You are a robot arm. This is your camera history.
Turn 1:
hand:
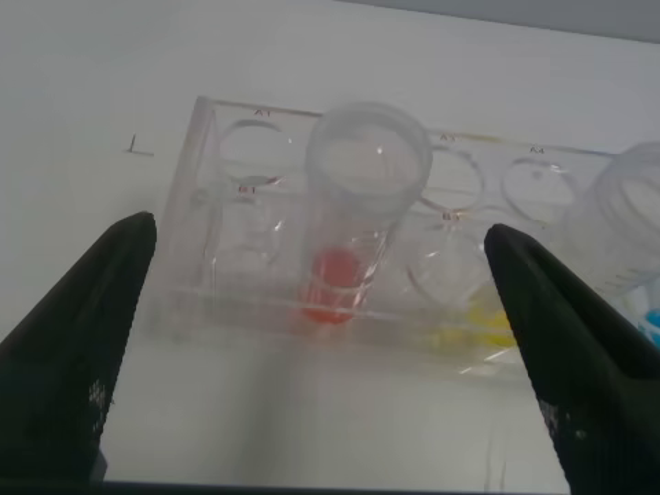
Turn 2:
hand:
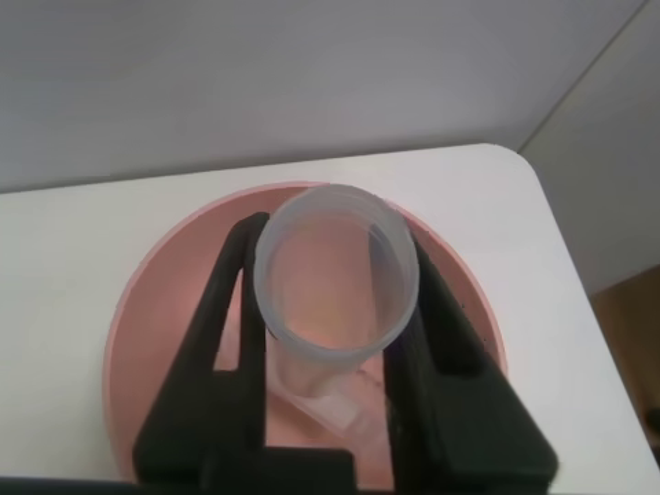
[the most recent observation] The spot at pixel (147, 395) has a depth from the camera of 17 centimetres.
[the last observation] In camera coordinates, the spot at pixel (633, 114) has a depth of 32 centimetres.
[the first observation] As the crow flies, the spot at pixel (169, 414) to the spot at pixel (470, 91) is 26 centimetres.
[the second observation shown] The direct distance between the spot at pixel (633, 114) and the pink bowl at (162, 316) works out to 33 centimetres.
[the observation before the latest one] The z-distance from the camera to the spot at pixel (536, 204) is 26 centimetres.
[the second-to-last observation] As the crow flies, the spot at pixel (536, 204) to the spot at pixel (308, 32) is 18 centimetres.
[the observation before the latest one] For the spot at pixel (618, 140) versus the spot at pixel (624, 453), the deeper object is the spot at pixel (618, 140).
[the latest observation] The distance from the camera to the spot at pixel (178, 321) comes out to 20 centimetres.
